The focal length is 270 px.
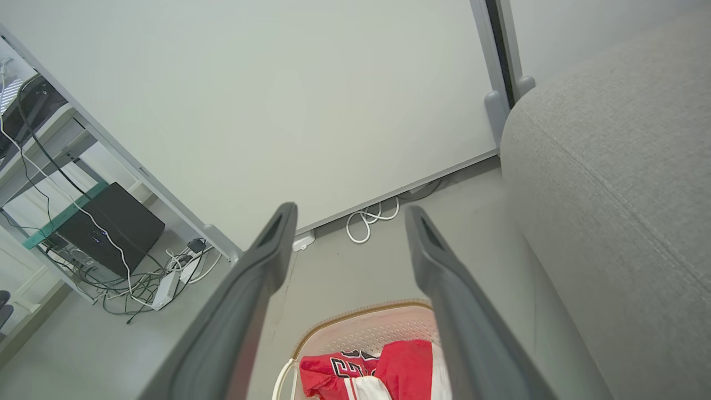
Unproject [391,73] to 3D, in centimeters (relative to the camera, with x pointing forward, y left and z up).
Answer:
(64.1, -8.9, 29.8)

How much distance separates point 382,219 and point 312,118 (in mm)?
390

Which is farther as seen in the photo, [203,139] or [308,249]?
[308,249]

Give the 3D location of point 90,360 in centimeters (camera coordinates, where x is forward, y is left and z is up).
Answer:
(112.7, 116.7, -72.2)

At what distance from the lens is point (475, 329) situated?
61 mm

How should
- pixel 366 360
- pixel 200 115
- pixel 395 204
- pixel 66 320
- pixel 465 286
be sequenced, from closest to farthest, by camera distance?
pixel 465 286
pixel 366 360
pixel 200 115
pixel 395 204
pixel 66 320

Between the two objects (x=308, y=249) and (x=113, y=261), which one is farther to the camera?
(x=113, y=261)

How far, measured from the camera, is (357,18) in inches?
22.68

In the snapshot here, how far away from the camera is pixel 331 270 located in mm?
834

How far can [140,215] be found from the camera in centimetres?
187.5

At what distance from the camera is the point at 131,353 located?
3.331ft

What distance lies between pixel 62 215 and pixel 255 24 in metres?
1.546

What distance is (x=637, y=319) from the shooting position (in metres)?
0.195

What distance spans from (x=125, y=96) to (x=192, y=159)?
0.719ft

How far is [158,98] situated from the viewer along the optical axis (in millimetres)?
680

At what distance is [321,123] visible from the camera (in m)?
0.717

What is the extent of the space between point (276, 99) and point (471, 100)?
49.2cm

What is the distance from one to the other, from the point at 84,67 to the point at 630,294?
3.485ft

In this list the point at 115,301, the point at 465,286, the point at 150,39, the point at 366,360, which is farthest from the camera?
the point at 115,301

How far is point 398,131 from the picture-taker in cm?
73.1

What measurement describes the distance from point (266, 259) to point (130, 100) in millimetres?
863

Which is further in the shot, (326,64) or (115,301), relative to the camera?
(115,301)

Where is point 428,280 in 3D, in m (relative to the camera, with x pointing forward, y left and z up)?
(0.080, -0.022, -0.025)
